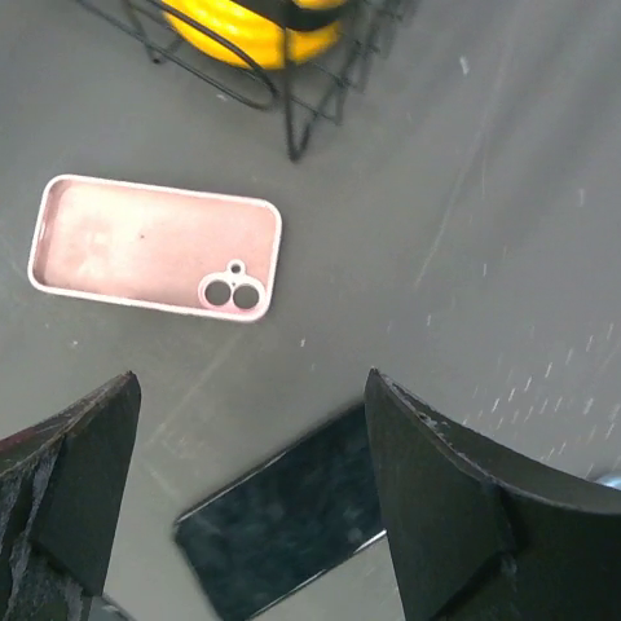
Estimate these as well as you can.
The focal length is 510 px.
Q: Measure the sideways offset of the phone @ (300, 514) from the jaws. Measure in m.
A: 0.024 to the right
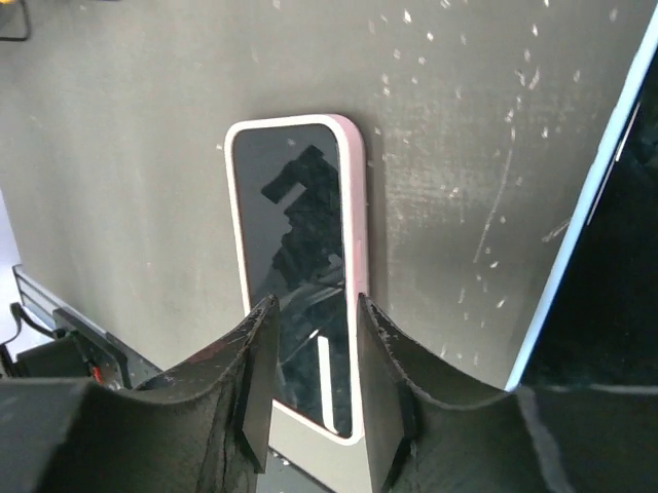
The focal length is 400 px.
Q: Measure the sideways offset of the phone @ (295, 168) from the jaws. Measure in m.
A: 0.010 to the left
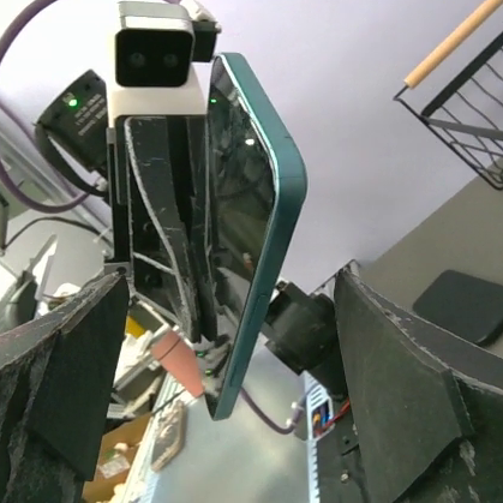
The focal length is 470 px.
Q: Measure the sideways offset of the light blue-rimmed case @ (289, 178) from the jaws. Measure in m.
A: 0.017 to the right
